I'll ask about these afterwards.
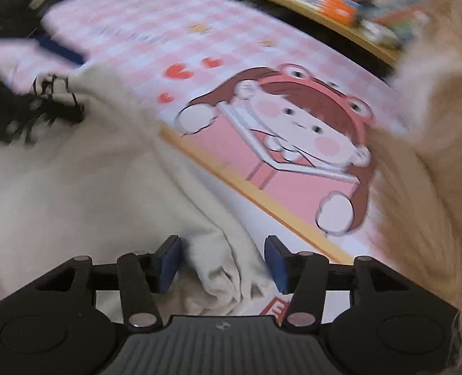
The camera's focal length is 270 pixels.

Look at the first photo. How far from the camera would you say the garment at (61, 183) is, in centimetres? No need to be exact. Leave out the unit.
15
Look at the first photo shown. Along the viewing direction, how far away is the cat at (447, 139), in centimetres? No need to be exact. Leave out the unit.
19
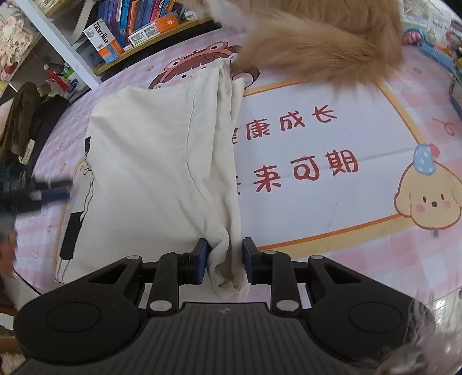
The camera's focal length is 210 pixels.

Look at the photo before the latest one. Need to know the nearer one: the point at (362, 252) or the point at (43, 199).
point at (43, 199)
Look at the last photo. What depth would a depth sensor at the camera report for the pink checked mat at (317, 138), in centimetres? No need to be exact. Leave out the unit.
19
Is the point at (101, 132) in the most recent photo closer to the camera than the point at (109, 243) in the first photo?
no
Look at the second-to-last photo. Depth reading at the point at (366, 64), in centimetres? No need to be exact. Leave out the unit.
38
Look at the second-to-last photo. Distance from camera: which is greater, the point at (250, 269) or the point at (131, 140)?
point at (131, 140)
